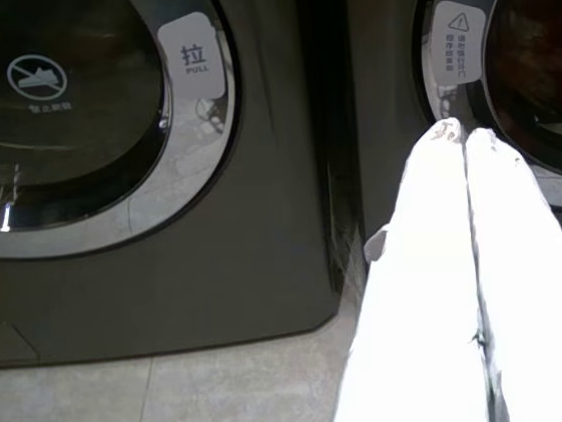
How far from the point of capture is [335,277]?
104.2cm

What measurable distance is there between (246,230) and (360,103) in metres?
0.252

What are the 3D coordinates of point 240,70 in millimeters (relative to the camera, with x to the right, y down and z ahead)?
(-40, -148, 712)

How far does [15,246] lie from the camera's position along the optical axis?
0.877m

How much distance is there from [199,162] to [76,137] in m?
0.133

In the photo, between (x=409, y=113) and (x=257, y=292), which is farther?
(x=257, y=292)

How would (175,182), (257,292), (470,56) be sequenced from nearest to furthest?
(470,56)
(175,182)
(257,292)

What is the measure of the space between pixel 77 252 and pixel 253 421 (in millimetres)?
374

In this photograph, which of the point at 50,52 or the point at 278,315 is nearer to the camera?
the point at 50,52

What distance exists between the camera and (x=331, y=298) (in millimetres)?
1069

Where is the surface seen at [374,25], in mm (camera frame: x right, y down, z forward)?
(95, -190, 666)

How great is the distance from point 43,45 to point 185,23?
13.8cm

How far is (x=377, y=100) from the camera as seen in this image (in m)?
0.739

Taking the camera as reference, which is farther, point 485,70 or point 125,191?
point 125,191

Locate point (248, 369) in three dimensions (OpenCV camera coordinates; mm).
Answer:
(-48, 255, 1099)

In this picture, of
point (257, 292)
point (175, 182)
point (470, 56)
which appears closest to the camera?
point (470, 56)

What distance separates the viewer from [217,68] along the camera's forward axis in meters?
0.702

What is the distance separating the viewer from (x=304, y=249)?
0.957 metres

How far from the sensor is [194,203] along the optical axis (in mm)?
857

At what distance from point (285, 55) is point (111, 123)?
204 mm

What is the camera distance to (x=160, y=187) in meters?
0.821

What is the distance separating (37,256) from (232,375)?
36.7 centimetres

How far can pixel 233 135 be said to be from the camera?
0.779 m
